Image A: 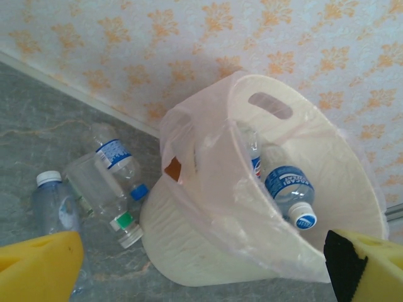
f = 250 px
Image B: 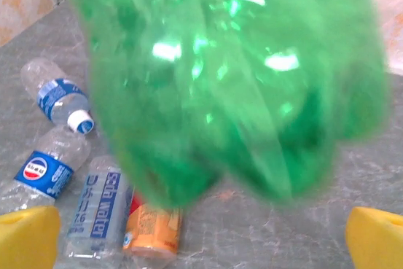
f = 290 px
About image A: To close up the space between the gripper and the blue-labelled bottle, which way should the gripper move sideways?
right
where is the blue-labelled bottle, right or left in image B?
left
